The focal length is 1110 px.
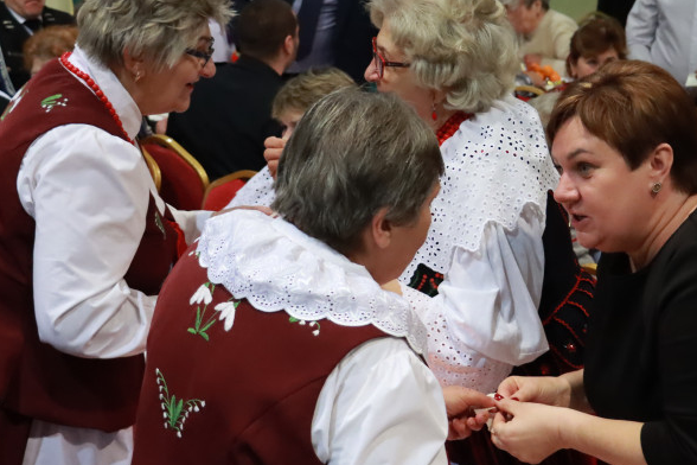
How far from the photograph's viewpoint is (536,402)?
202 centimetres

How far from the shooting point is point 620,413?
6.11 feet

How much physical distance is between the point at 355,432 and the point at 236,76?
303 centimetres

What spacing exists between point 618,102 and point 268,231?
62cm

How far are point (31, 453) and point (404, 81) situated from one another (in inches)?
42.5

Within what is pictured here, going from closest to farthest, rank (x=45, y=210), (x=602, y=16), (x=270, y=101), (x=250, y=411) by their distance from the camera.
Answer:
(x=250, y=411)
(x=45, y=210)
(x=270, y=101)
(x=602, y=16)

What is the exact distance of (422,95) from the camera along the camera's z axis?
233cm

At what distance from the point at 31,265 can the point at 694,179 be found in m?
1.25

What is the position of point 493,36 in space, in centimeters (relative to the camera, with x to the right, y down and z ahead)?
(31, -41, 232)

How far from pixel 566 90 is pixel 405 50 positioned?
52 cm

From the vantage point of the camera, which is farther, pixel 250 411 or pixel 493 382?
pixel 493 382

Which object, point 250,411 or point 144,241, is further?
point 144,241

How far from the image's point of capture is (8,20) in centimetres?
596

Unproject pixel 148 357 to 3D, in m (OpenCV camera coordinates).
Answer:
(-0.28, 0.18, 1.59)

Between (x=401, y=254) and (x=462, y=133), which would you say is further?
(x=462, y=133)

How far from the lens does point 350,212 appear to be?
1481 mm

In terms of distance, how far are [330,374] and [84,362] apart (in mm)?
990

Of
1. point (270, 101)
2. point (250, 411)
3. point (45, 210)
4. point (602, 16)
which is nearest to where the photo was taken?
point (250, 411)

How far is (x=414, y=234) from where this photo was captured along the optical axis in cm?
154

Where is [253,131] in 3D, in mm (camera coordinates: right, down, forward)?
(-353, -377, 4128)

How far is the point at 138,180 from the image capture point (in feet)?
6.92

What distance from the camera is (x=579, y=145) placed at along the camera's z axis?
1769mm

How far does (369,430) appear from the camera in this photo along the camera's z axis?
4.47 ft
